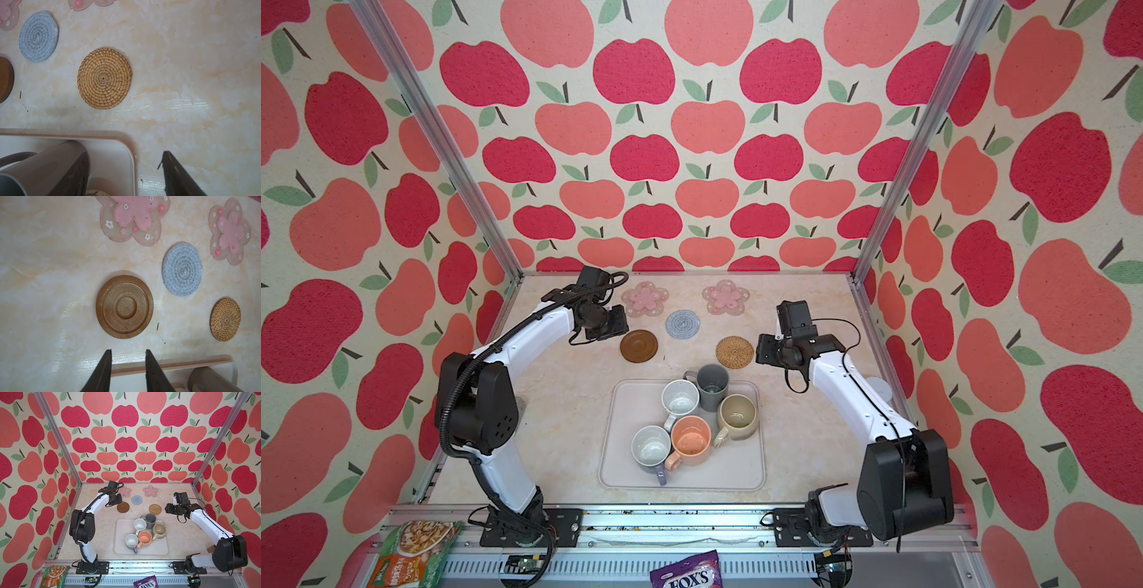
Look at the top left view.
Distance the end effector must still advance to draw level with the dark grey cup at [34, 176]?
approximately 25 mm
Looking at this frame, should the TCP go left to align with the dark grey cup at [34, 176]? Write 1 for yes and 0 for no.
1
